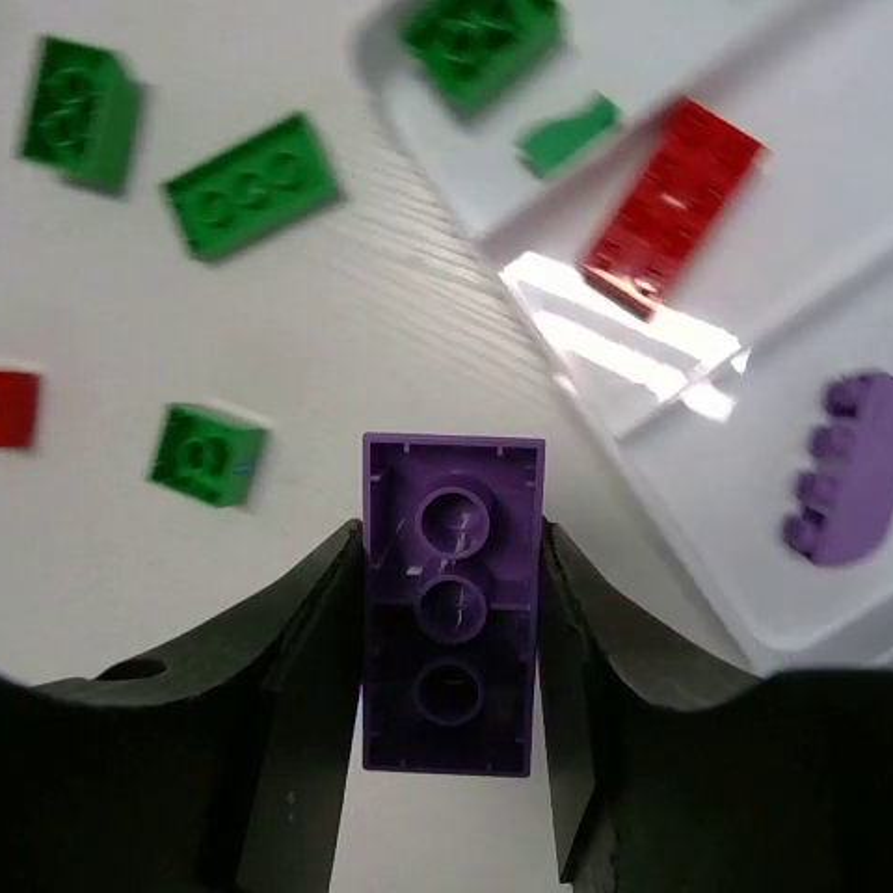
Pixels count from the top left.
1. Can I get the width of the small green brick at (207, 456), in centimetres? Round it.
4 centimetres, roughly.
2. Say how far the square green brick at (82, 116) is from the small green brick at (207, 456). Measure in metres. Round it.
It's about 0.14 metres.
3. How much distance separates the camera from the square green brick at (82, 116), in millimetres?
Close to 275 millimetres.
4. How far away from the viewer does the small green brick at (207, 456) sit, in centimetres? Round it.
Close to 28 centimetres.
